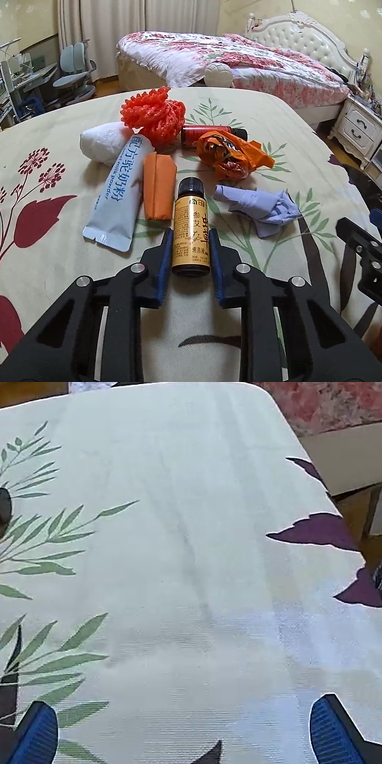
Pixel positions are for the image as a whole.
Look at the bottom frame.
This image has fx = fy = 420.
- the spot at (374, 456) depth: 85.5 cm
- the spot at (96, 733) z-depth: 12.8 cm
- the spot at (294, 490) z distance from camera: 22.4 cm
